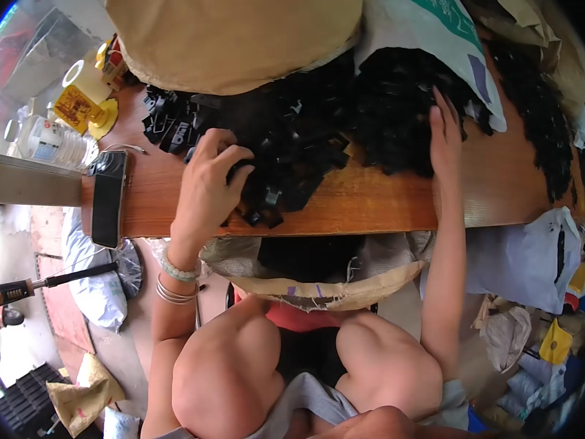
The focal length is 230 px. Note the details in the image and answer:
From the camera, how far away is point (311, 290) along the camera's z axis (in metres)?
0.315

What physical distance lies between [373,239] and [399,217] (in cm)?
12.7

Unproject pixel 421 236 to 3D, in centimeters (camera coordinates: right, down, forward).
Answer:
(24.1, 3.1, 37.0)

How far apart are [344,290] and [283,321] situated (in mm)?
239

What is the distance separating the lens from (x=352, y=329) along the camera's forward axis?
10.93 inches

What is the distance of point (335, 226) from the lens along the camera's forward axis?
30.5 cm

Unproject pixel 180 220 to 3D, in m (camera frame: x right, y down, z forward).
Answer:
(-0.121, 0.002, 0.221)

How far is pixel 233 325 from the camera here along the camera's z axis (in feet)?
0.825

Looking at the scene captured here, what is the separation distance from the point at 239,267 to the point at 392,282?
23.7 cm

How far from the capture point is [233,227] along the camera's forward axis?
0.978 ft

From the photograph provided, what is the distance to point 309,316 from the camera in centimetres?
50.1

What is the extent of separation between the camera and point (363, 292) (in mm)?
304

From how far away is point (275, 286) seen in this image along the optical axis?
0.996 feet

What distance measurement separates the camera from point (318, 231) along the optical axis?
0.997ft

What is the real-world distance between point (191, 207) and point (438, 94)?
35.8 centimetres

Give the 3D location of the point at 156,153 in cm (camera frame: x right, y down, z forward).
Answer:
(-21.6, -10.5, 30.1)
